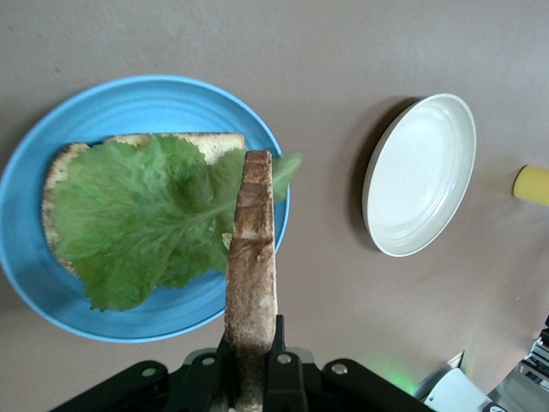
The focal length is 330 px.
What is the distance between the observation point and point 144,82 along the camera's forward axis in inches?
7.89

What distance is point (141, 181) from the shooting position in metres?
0.217

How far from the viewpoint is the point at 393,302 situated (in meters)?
0.505

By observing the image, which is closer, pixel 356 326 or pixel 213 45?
pixel 213 45

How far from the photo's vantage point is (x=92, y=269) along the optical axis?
21.4cm

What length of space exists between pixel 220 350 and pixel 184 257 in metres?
0.123

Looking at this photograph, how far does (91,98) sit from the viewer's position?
0.620 feet

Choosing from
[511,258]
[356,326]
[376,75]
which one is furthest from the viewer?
[511,258]

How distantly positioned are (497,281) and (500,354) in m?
0.388

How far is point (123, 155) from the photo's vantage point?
209 mm

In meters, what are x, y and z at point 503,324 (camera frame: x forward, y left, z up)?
(0.875, -0.600, -0.306)

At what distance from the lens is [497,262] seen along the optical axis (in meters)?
0.696

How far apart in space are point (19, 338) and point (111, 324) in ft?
0.197

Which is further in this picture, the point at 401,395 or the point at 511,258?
the point at 511,258

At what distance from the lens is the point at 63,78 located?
0.199 meters

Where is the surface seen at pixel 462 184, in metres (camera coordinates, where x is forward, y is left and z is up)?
(0.460, -0.258, 0.036)

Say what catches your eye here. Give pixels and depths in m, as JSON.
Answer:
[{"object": "lettuce", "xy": [141, 215], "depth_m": 0.222}]

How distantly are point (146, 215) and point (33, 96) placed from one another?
9.5 centimetres
